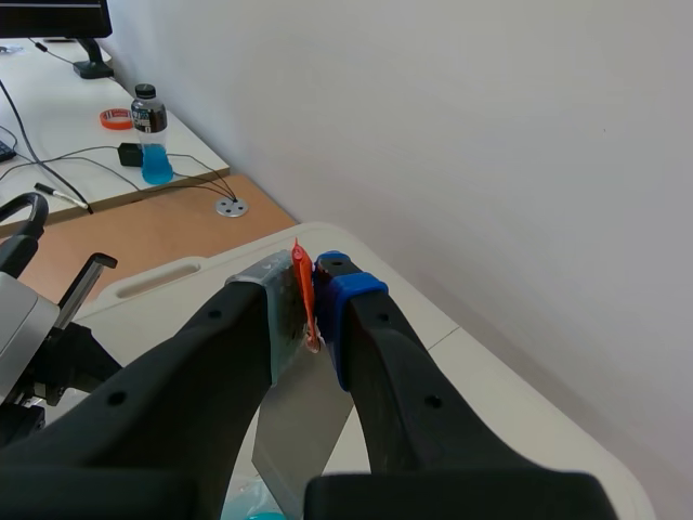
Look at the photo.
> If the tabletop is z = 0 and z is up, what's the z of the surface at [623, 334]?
about 3.7 centimeters
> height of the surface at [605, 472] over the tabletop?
about 0.0 centimeters
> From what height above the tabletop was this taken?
about 39.6 centimeters
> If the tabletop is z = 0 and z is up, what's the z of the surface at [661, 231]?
about 17.2 centimeters
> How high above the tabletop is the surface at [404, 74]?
about 19.4 centimeters
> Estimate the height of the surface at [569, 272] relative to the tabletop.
about 6.8 centimeters
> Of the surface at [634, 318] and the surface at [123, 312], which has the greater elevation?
the surface at [634, 318]
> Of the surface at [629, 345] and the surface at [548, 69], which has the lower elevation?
the surface at [629, 345]
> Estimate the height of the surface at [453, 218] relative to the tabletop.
about 3.4 centimeters
